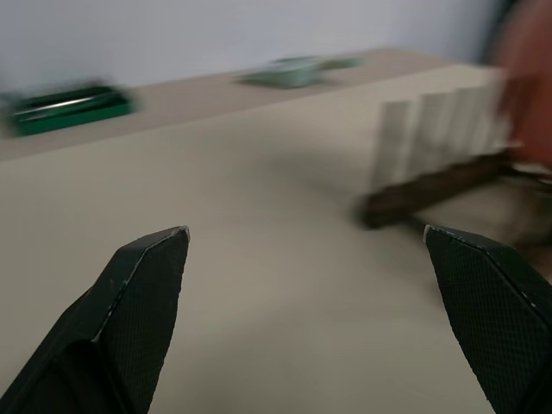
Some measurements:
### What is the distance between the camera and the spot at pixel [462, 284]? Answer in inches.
about 3.2 inches

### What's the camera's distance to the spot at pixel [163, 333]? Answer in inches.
about 3.1 inches

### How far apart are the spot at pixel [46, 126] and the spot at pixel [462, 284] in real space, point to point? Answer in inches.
about 19.5 inches

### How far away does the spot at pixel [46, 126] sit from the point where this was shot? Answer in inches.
about 16.7 inches

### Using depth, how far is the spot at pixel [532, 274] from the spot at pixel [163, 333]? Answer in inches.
about 3.1 inches

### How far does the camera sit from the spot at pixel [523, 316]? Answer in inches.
about 2.4 inches

